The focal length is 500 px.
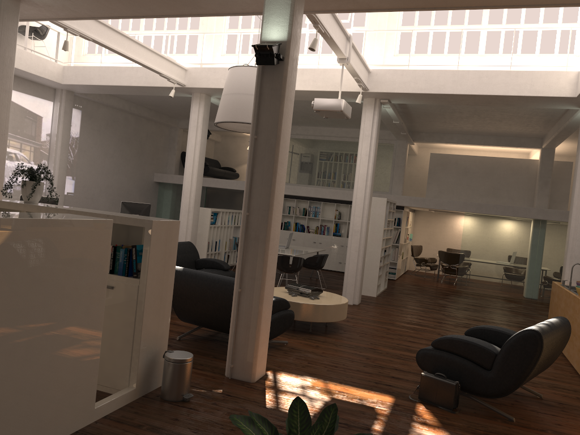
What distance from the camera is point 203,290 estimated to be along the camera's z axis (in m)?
7.14

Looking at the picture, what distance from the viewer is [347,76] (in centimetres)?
1156

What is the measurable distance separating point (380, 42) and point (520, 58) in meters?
3.24

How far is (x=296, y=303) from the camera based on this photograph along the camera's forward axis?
8.72 meters

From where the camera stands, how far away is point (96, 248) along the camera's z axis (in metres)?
4.50

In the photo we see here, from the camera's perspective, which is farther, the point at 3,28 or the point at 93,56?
the point at 93,56

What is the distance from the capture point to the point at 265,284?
20.2 feet

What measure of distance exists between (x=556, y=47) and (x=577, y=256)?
184 inches

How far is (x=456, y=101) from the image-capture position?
11.5 meters

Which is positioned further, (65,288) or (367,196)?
(367,196)

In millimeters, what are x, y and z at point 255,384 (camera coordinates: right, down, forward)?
(-426, 2040, 6144)

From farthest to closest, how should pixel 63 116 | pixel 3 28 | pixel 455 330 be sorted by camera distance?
pixel 63 116 → pixel 455 330 → pixel 3 28

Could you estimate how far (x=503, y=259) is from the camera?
1651 cm

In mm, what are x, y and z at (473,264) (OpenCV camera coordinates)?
(6135, 1564, 16817)

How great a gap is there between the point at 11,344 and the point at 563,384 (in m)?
7.34

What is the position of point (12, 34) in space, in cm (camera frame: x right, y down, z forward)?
(-436, -288, 789)

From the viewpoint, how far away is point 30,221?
12.4ft

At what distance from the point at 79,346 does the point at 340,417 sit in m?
2.79

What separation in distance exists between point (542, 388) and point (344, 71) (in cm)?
766

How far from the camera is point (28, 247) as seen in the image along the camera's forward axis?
379 centimetres

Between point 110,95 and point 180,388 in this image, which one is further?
point 110,95

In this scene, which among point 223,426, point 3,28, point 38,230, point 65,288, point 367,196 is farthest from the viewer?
point 367,196

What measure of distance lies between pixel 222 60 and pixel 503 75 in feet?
23.9
